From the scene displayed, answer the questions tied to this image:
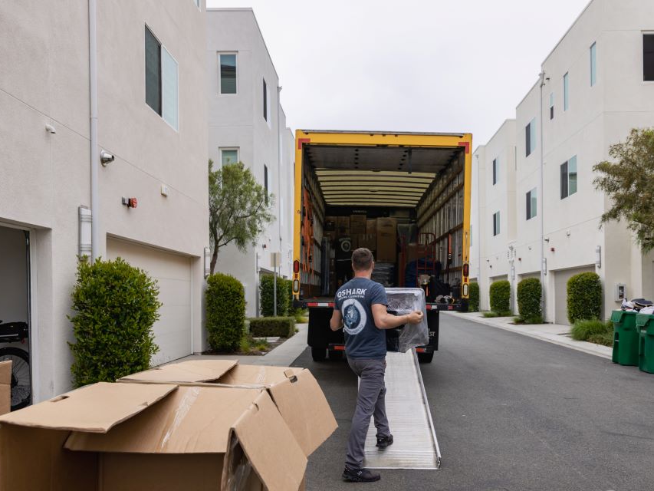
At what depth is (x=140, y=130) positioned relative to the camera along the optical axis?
30.2 feet

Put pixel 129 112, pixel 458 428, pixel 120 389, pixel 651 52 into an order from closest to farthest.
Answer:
1. pixel 120 389
2. pixel 458 428
3. pixel 129 112
4. pixel 651 52

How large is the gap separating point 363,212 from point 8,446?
12704 millimetres

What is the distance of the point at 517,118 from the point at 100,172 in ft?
80.5

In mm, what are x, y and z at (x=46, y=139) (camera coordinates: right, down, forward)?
(-3103, -1175, 6518)

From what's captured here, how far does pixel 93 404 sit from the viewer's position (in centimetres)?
206

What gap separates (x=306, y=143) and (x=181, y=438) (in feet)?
27.2

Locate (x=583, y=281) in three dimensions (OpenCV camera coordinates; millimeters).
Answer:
(7990, 1133, 18006)

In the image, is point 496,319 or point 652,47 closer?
point 652,47

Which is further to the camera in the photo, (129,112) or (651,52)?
(651,52)

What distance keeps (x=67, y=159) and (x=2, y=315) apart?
8.43ft

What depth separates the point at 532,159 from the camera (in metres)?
25.3

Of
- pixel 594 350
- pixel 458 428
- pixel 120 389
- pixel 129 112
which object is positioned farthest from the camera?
pixel 594 350

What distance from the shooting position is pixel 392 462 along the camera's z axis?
512cm

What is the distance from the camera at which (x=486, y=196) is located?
3585 cm

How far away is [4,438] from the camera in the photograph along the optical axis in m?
1.85

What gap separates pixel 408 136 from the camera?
987cm

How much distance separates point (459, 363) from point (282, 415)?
376 inches

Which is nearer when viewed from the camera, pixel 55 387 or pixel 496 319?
pixel 55 387

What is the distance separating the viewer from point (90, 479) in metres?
2.27

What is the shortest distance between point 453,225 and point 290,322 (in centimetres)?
683

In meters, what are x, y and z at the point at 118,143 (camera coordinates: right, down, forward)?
(-2.98, -1.45, 8.39)

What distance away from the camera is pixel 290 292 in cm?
2283
